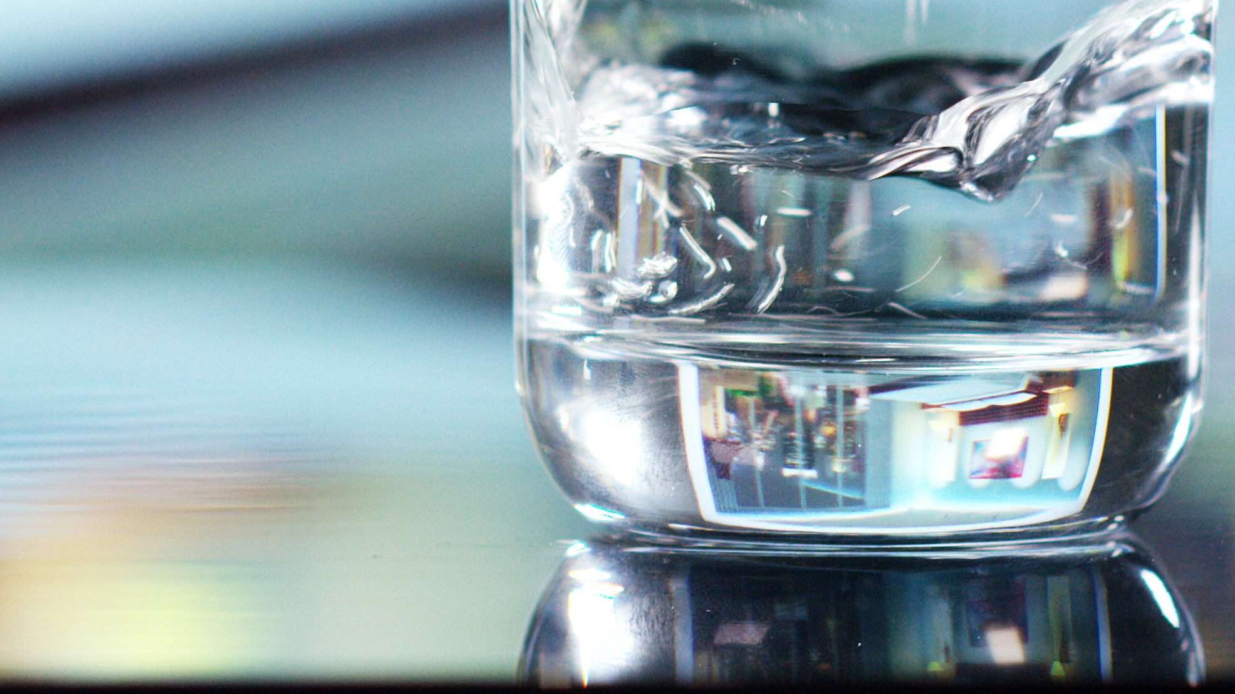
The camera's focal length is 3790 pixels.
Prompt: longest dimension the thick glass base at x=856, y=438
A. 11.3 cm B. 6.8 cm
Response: B

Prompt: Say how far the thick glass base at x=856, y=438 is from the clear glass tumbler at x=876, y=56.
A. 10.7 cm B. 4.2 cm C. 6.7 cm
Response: B

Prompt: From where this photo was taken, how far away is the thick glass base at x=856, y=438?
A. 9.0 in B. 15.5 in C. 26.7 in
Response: B

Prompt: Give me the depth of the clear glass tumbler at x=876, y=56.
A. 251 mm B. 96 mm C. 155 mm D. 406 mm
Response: D

